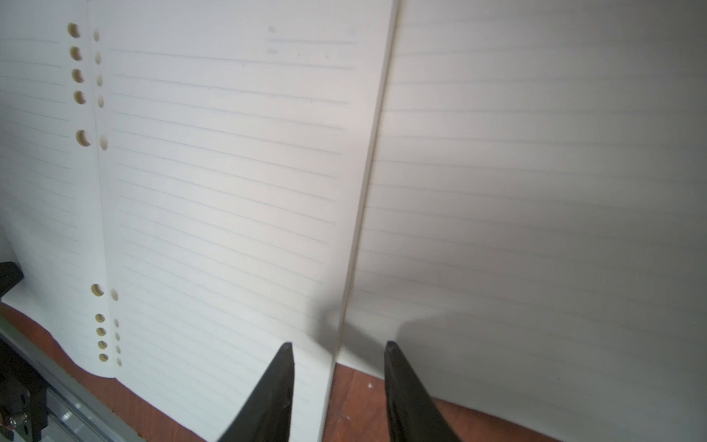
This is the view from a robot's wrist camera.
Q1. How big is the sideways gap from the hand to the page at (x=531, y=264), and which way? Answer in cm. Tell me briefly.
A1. Around 5.7 centimeters right.

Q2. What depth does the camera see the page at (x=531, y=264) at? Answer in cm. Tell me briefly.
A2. Roughly 7.7 centimeters from the viewpoint.

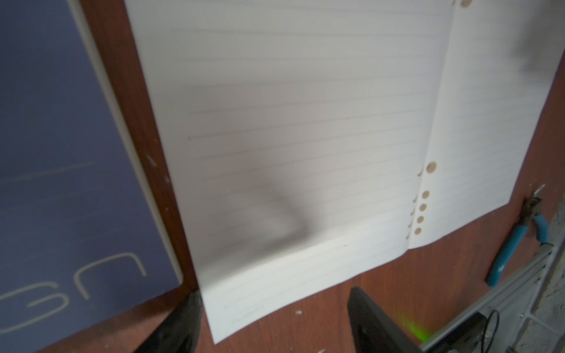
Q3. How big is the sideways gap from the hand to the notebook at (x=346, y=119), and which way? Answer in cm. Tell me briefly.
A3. Around 3.4 centimeters right.

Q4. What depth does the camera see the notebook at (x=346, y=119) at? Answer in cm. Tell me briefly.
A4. Roughly 9.9 centimeters from the viewpoint.

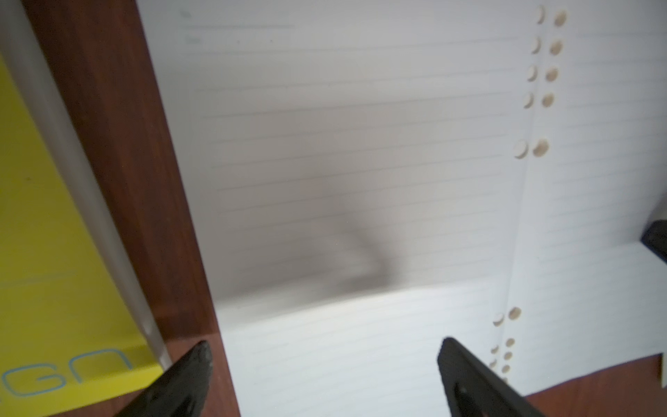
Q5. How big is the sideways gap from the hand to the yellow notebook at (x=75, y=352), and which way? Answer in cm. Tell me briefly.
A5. Around 9.8 centimeters left.

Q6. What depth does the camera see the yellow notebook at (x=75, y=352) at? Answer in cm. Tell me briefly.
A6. Roughly 9.0 centimeters from the viewpoint.

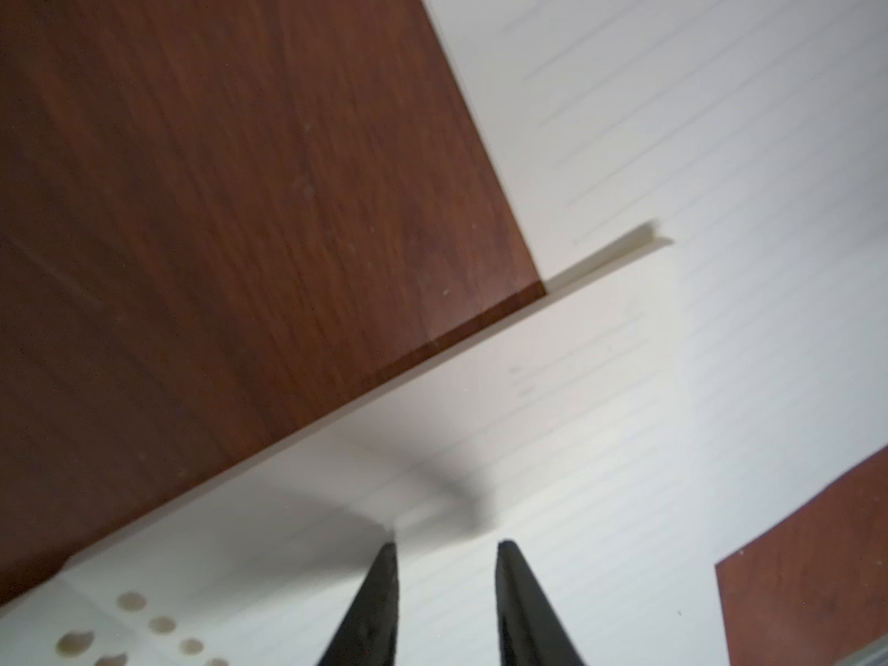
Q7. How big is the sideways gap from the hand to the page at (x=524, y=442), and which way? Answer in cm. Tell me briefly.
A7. Around 1.9 centimeters right.

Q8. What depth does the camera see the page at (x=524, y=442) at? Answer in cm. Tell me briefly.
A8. Roughly 10.1 centimeters from the viewpoint.

